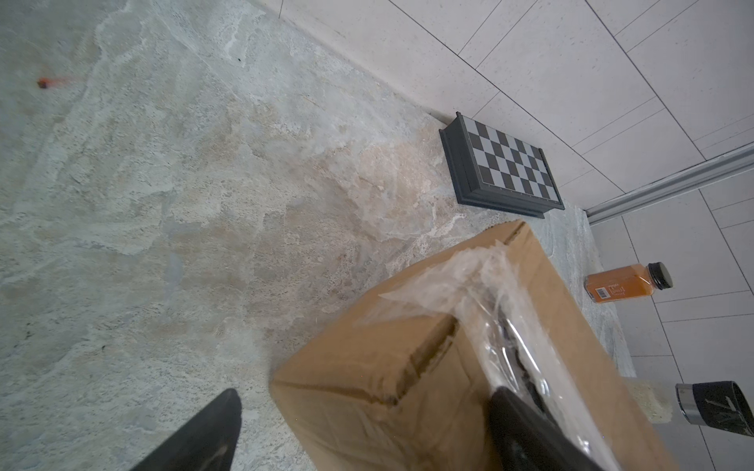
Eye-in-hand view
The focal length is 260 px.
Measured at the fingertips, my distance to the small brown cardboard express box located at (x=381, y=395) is 2.0 cm.
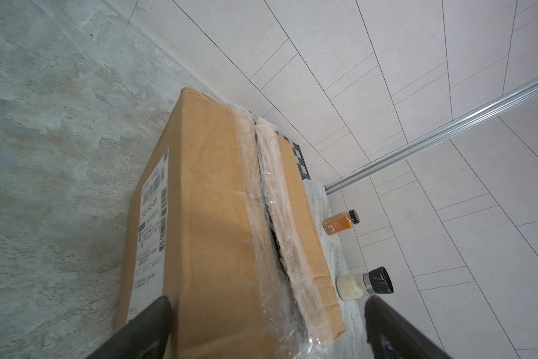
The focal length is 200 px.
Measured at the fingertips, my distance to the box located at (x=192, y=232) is 5.1 cm.
